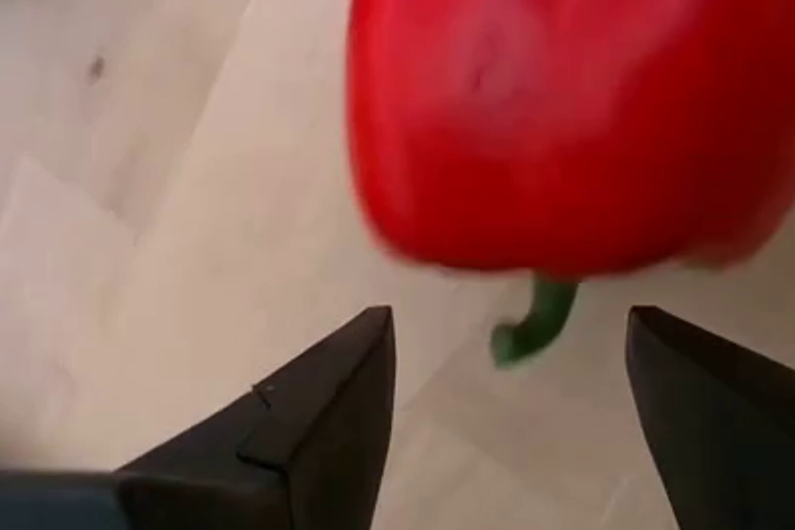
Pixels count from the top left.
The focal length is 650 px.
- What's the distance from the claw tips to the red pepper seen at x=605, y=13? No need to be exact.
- 6 centimeters.
